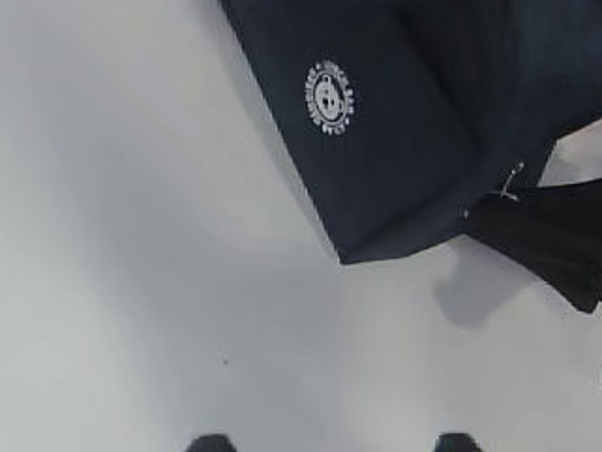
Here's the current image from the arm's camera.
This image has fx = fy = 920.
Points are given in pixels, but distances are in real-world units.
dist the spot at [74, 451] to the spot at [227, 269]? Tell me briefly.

Just about 113 millimeters.

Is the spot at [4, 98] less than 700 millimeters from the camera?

Yes.

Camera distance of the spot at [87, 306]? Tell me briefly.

That's 428 millimeters.

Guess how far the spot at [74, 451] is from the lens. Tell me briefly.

Depth: 402 millimeters.

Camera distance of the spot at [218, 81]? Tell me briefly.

Estimated at 495 millimeters.

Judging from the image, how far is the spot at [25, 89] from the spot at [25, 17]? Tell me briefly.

Close to 41 millimeters.

